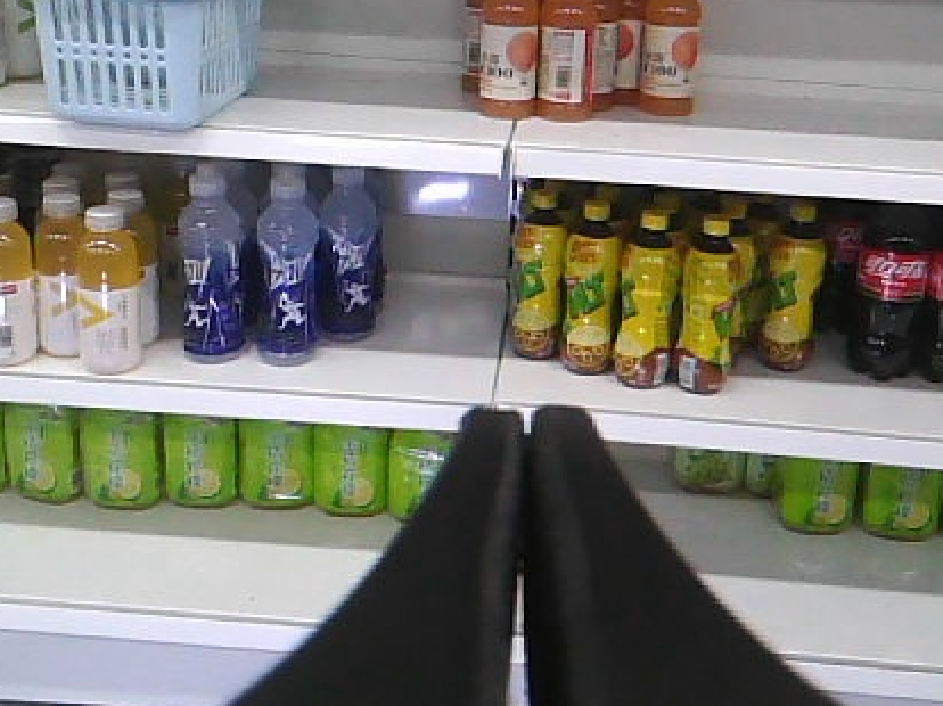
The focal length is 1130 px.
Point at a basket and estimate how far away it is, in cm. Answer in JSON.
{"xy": [149, 17], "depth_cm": 107.7}
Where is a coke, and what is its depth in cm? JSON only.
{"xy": [891, 272], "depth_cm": 129.8}
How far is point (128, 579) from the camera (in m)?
1.315
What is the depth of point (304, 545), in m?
1.389
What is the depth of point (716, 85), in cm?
145.7
